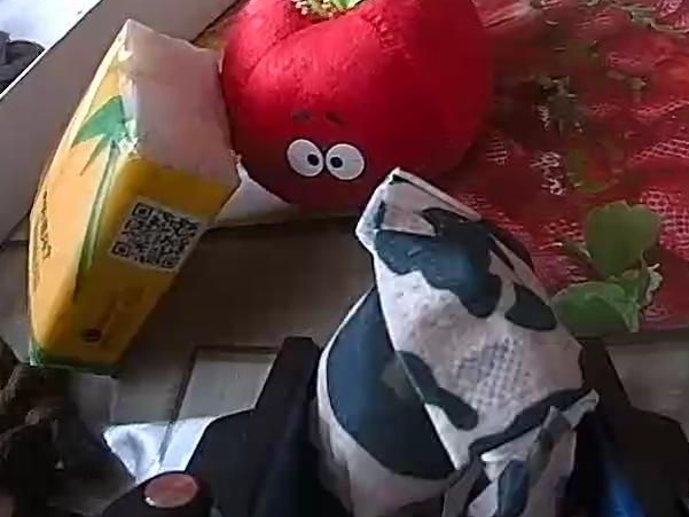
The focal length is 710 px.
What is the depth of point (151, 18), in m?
0.235
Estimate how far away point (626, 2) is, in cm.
19.0
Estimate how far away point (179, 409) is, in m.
0.147
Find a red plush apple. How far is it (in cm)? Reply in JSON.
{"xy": [357, 67], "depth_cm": 14.1}
